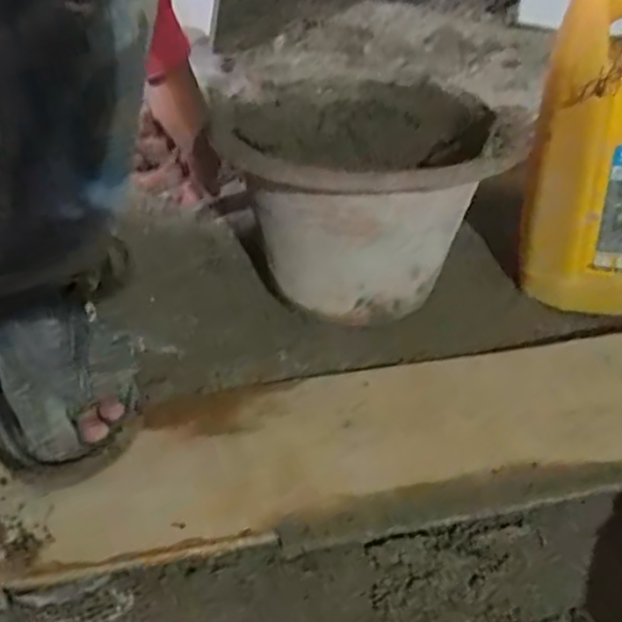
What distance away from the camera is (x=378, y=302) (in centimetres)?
56.4

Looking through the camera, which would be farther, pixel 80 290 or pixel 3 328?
pixel 80 290

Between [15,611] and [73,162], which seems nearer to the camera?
[15,611]

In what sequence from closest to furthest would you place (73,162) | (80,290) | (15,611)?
(15,611) → (73,162) → (80,290)

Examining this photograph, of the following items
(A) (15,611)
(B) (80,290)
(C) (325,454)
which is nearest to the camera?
(A) (15,611)

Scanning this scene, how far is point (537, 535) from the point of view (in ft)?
1.47

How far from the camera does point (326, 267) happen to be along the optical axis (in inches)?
21.20

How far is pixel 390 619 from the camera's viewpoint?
0.39m

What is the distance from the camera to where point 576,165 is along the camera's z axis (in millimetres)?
562

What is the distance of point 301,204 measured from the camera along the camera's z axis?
1.662 ft

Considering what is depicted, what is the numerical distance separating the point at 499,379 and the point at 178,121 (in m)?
0.39

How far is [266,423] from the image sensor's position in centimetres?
49.5

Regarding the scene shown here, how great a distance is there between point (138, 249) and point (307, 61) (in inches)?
22.70

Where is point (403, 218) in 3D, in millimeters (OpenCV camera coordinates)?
(70, -70, 494)

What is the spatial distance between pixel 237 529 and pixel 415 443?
145 millimetres

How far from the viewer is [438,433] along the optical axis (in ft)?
1.61

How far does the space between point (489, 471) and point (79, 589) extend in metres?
0.28

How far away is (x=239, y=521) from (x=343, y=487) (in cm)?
7.3

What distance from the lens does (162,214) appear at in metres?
0.73

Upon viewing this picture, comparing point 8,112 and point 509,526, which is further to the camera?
point 509,526

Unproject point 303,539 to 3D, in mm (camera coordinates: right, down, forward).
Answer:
(-5, 147, 419)

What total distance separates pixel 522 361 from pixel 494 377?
32mm

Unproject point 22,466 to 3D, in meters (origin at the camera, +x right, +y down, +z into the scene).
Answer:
(-0.194, 0.104, 0.439)
